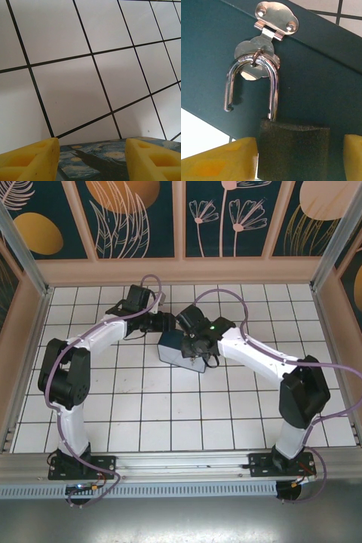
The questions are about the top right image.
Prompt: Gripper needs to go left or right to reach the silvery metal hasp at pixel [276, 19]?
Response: left

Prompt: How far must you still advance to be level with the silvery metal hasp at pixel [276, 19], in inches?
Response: around 1.3 inches

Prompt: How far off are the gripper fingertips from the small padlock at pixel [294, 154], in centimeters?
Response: around 0.8 centimeters

